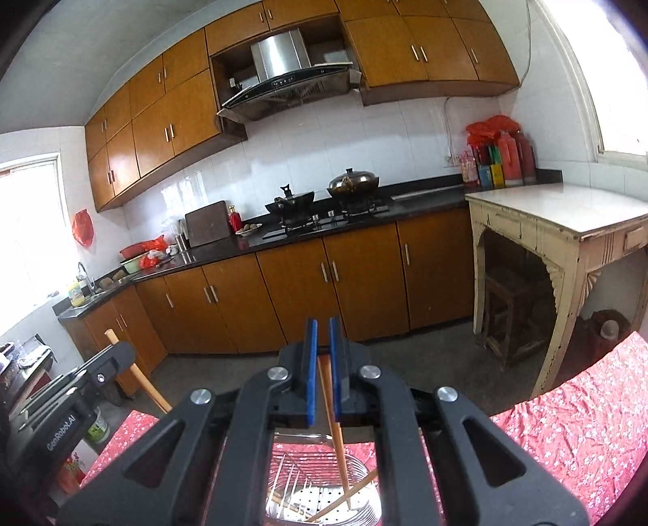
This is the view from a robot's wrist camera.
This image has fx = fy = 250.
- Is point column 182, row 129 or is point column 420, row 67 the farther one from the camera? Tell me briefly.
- Point column 182, row 129, I'd say.
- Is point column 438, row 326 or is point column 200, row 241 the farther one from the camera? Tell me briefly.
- Point column 200, row 241, I'd say.
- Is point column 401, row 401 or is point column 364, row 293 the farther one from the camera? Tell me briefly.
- Point column 364, row 293, I'd say.
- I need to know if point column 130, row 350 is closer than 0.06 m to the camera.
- No.
